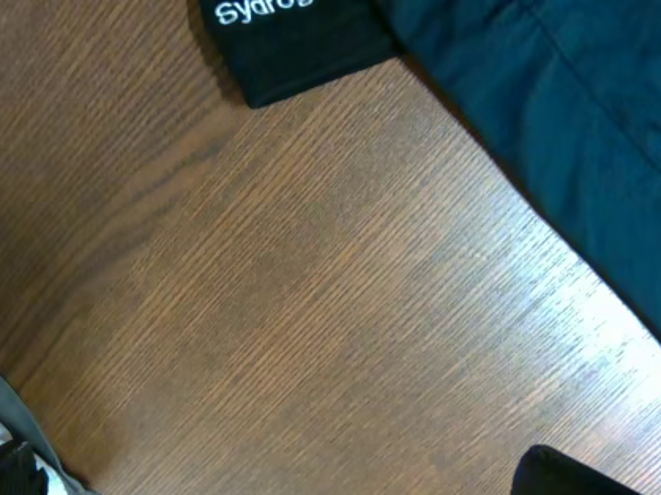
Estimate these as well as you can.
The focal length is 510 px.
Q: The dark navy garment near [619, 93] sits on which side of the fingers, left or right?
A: Right
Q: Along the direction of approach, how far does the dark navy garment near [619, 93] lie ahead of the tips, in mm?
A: 156 millimeters
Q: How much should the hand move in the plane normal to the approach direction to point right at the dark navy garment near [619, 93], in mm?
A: Right: 143 millimeters, up: 55 millimeters
